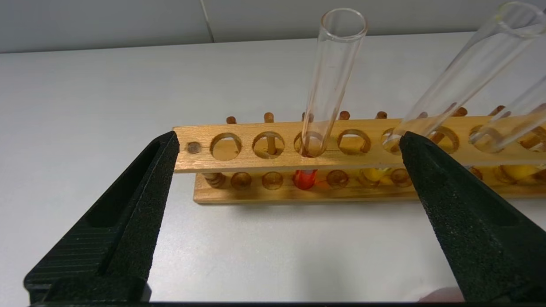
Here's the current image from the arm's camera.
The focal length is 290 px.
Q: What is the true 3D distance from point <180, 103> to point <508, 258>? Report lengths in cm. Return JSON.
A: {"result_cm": 32.6}
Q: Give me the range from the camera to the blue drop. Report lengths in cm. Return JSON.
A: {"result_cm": null}
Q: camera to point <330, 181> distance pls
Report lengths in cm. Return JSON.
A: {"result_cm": 26.9}
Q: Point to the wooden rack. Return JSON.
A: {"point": [269, 158]}
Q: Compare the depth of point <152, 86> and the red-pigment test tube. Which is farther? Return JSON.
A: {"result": "point <152, 86>"}
